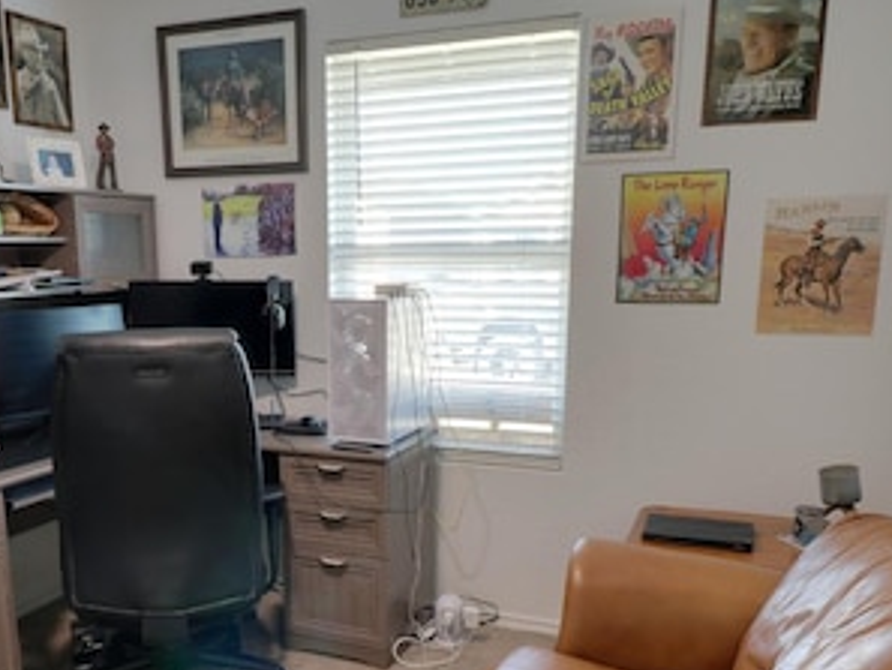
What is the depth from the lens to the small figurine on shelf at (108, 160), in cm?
345.3
